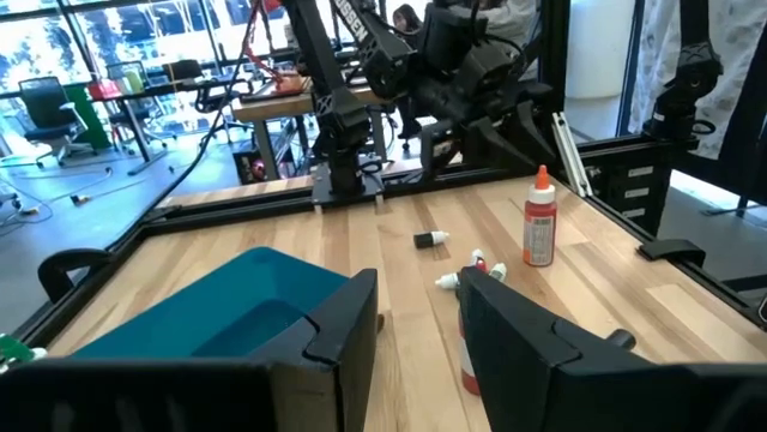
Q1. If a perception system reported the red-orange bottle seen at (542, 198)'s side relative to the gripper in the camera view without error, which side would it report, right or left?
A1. right

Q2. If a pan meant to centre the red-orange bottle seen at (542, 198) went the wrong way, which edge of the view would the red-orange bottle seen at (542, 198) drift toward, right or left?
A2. right

